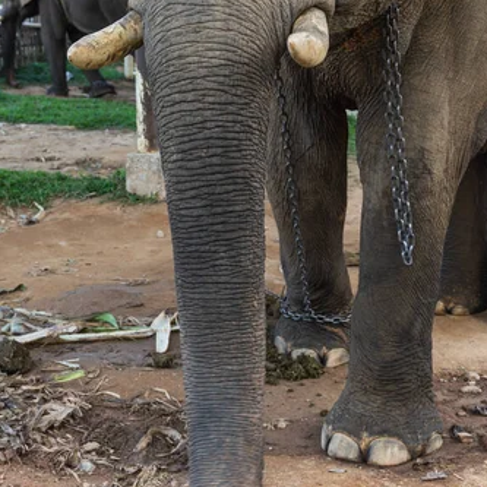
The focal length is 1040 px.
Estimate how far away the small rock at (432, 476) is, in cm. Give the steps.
Opposite edges: (421, 477), (447, 474)
Real span ~ 7.7 cm
Span in pixels = sqrt((447 - 421)**2 + (477 - 474)**2) = 26 px
Distance = focal length * real span / span in pixels = 1040 * 7.7 / 26 = 308.0 cm
